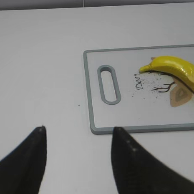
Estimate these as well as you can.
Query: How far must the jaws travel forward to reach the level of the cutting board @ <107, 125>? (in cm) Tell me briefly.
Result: Roughly 23.4 cm ahead of the tips.
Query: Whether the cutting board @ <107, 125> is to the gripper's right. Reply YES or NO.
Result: YES
